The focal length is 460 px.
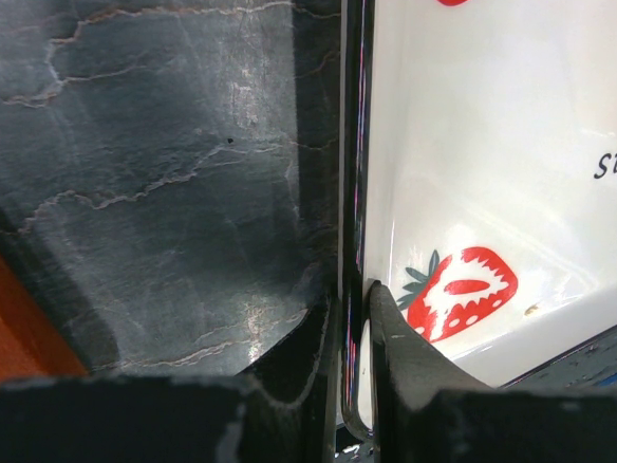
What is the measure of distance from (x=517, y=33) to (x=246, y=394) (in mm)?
130

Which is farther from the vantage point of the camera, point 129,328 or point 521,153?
point 521,153

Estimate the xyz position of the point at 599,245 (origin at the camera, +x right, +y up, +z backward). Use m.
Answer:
(0.140, -0.007, -0.205)

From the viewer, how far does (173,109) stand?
10.3 cm

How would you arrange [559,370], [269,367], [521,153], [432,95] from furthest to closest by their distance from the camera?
1. [559,370]
2. [521,153]
3. [432,95]
4. [269,367]

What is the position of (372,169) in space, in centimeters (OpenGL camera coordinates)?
(1.8, 1.8, -13.0)

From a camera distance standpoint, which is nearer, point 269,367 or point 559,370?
point 269,367

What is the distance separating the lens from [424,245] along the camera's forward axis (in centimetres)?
15.4

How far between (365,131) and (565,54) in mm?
74

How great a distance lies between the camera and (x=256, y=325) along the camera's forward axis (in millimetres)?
144

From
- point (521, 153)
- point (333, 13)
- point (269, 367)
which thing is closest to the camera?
point (269, 367)

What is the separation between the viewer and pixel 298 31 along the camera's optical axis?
0.343ft

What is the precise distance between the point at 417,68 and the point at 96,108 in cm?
7.7

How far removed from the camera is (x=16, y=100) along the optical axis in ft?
0.301

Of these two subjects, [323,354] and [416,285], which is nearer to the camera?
[323,354]

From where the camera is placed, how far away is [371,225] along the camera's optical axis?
0.139 metres

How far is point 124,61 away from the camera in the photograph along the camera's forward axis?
9.5cm

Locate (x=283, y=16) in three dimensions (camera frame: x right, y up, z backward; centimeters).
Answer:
(-0.5, 4.7, -10.2)

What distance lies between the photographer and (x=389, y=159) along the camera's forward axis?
5.11 inches

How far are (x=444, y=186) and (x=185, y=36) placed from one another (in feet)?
0.286

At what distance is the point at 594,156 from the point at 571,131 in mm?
23

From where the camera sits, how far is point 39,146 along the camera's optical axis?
9.7cm

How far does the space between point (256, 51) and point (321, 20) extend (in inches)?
0.66
